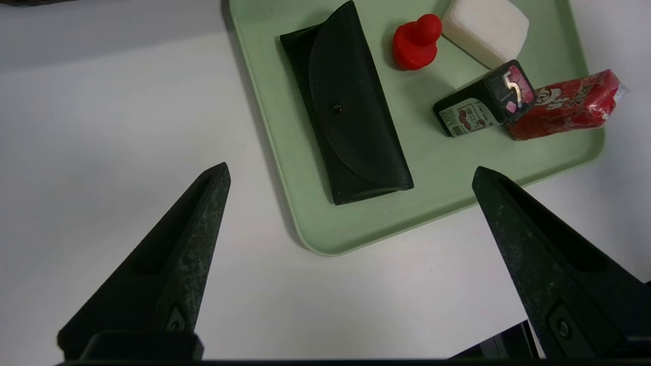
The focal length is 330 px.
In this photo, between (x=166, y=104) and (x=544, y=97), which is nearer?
(x=166, y=104)

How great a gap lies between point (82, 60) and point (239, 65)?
12.6 centimetres

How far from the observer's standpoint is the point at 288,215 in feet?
0.984

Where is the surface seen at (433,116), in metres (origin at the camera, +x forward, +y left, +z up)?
(0.338, -0.112, 0.071)

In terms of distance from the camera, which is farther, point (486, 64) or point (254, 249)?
point (486, 64)

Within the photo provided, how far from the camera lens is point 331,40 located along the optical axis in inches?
11.02

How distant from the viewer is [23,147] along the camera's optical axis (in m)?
0.254

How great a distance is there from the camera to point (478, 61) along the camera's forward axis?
1.157ft

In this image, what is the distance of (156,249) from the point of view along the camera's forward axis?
0.083 m

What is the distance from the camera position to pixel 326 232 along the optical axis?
30.5 centimetres

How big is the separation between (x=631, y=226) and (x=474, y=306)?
0.782 feet

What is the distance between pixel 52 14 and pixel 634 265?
655 millimetres

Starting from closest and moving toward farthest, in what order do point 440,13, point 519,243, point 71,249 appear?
point 519,243, point 71,249, point 440,13

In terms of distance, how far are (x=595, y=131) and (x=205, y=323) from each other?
18.74 inches

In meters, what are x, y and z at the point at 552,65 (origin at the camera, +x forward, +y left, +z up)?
(0.379, -0.266, 0.140)

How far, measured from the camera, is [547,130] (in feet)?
1.036

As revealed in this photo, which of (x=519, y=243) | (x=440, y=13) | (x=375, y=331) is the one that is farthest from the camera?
(x=440, y=13)

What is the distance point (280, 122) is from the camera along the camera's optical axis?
301mm

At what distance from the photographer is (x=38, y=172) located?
0.837ft

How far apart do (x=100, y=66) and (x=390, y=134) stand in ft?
0.822

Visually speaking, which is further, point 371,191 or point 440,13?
point 440,13

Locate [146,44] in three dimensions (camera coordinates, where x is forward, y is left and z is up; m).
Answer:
(0.279, 0.153, 0.121)

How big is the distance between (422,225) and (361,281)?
0.084 m
